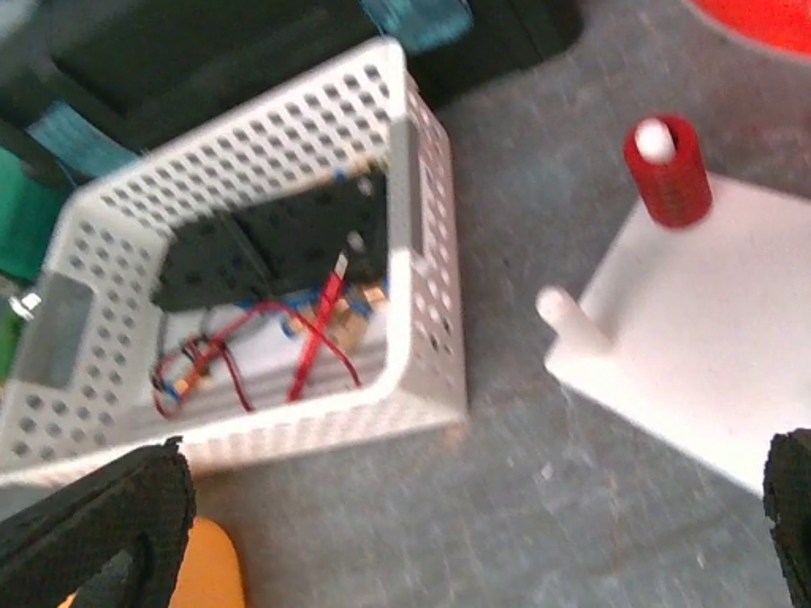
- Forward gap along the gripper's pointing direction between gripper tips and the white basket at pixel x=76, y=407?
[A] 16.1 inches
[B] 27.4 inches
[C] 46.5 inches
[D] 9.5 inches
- [D] 9.5 inches
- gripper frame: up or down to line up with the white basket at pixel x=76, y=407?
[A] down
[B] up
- [A] down
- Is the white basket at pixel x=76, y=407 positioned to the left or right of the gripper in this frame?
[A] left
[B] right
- [A] left
